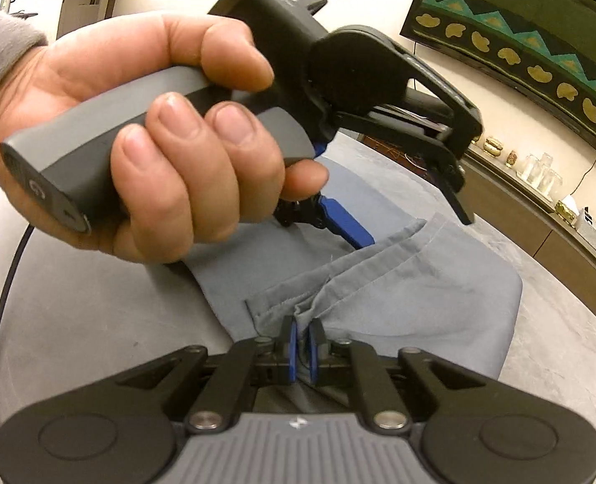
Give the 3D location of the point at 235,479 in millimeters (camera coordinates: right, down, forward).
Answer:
(-11, 40, 41)

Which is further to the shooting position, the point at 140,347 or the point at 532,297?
the point at 532,297

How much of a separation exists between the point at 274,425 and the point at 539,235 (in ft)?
5.146

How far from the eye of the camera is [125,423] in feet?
0.163

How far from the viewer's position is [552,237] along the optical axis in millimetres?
1097

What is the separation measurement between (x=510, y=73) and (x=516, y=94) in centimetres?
14.8

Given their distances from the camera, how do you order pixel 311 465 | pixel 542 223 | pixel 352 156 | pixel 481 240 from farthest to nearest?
1. pixel 542 223
2. pixel 352 156
3. pixel 481 240
4. pixel 311 465

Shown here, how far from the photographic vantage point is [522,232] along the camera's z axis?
1196mm

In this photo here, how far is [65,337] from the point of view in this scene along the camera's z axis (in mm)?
149

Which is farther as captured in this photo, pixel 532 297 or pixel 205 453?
pixel 532 297

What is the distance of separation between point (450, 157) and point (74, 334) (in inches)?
9.32

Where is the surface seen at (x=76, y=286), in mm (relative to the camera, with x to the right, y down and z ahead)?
(-158, 30, 180)

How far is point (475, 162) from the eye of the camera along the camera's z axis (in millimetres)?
1295

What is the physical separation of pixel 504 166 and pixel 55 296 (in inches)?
70.52

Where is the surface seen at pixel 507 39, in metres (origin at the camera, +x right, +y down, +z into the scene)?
(1.093, -1.082, 1.094)

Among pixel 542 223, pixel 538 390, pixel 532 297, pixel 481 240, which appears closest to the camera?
pixel 538 390

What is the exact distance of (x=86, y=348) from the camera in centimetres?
15.1

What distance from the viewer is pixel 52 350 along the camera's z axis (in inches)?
5.47

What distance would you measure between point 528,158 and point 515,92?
386mm

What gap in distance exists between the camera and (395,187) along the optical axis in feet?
1.443

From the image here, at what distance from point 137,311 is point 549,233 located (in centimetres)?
157.5

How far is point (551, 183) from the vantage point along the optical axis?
118.1cm

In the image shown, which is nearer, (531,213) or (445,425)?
(445,425)
